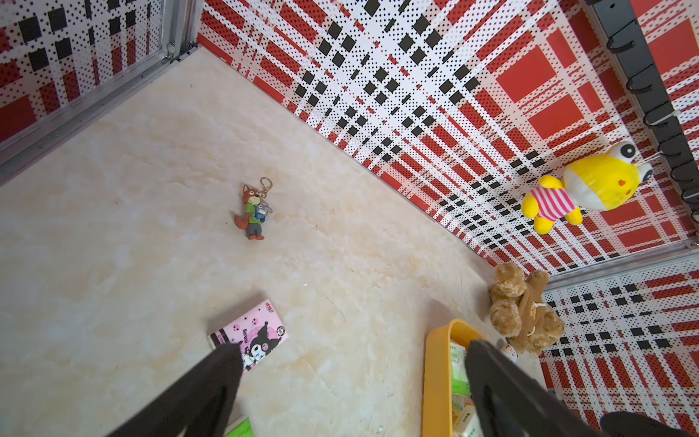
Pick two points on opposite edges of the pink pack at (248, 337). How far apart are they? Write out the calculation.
Real size ≈ 5.1 cm
Edge pixels: (237, 318), (262, 358)
Apparent size = sqrt((262 - 237)^2 + (358 - 318)^2) = 47 px
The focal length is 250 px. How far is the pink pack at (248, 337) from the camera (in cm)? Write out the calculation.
Distance = focal length * real size / apparent size = 250 * 5.1 / 47 = 27.1 cm
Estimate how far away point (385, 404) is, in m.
0.38
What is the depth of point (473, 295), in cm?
67.5
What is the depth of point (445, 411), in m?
0.38
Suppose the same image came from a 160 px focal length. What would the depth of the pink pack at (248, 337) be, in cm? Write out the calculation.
Distance = focal length * real size / apparent size = 160 * 5.1 / 47 = 17.4 cm
